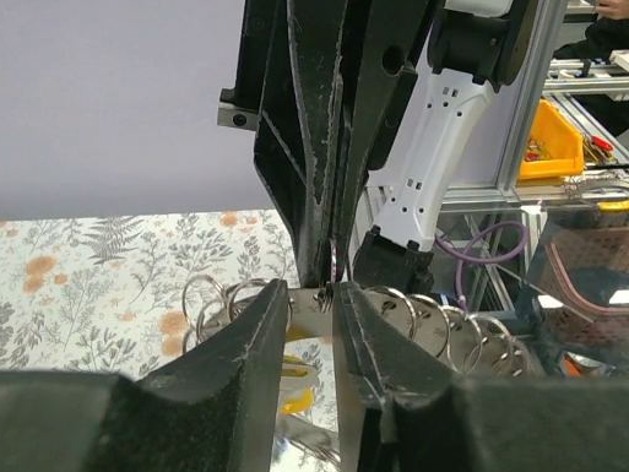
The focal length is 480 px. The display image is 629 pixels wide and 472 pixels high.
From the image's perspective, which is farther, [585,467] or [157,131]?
[157,131]

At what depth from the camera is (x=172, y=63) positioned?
715 millimetres

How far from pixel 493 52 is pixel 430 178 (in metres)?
0.140

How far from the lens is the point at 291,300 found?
0.512 feet

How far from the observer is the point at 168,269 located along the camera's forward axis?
73.0cm

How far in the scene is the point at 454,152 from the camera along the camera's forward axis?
51.1 centimetres

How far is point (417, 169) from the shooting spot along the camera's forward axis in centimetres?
51.9

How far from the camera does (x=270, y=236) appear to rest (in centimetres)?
78.3

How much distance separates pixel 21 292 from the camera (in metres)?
0.700

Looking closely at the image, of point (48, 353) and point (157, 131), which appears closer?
point (48, 353)

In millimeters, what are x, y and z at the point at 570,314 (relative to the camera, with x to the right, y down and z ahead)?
(352, 108, 649)

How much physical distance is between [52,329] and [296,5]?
63.8 centimetres

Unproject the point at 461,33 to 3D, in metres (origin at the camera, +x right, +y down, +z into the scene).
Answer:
(0.150, -0.206, 0.478)

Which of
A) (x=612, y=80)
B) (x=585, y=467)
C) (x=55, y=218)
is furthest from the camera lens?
(x=612, y=80)

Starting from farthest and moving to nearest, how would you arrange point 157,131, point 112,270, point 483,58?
point 157,131 > point 112,270 > point 483,58

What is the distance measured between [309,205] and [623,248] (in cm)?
77.5

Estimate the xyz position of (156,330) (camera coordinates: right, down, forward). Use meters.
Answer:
(-0.212, 0.126, 0.640)

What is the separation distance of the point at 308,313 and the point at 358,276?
39.8 cm

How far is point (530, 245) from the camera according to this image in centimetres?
75.8

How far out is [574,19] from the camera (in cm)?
168.5

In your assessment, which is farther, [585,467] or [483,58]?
[483,58]

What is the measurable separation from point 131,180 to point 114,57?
0.728 feet

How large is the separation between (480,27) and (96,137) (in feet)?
2.037
